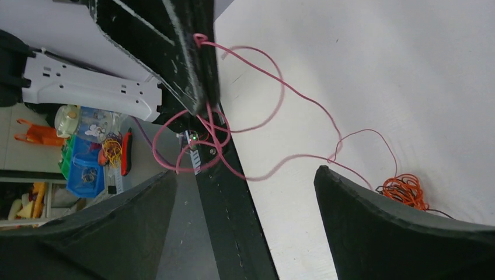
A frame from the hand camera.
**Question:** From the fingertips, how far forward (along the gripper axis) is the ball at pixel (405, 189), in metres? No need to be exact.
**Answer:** 0.07 m

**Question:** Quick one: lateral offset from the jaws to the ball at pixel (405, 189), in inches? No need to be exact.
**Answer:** right: 8 in

